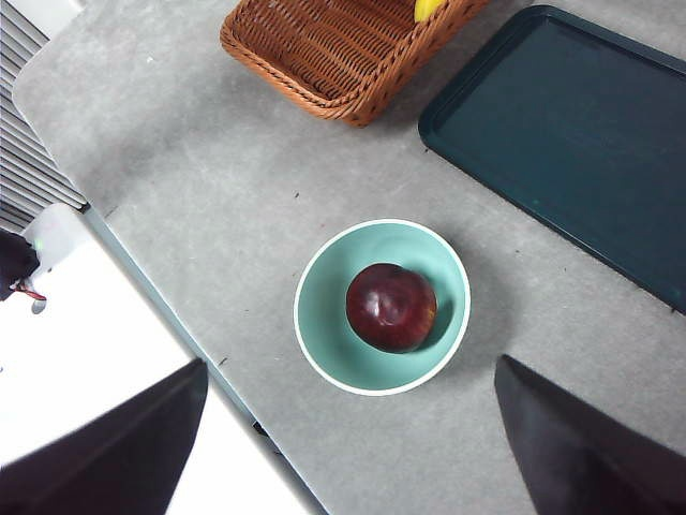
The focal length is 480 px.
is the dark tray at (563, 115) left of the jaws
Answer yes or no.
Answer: No
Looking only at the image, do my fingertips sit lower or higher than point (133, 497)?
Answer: Higher
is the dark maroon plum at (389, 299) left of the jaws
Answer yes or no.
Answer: No
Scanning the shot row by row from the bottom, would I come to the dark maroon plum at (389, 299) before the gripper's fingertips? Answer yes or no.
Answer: No
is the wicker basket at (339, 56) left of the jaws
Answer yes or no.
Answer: Yes
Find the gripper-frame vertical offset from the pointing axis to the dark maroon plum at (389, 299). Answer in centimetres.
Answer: 6.8 centimetres down
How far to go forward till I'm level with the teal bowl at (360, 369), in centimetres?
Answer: 18.1 centimetres
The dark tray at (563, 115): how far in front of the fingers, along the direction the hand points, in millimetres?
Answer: 292 millimetres
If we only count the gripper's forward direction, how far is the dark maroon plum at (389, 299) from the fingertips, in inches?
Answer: 7.0 inches
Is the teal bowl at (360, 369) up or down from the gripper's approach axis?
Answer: Down
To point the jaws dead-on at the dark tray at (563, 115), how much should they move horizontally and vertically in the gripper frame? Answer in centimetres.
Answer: 16.6 centimetres right; 3.7 centimetres up
